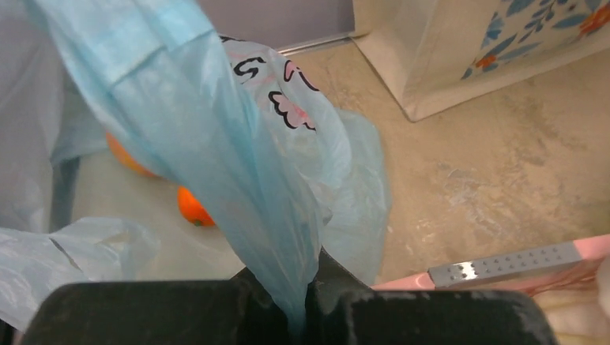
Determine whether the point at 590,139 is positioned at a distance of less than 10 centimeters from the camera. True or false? false
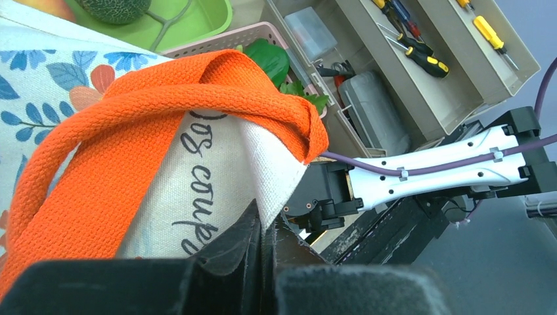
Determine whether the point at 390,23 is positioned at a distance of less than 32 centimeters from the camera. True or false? false
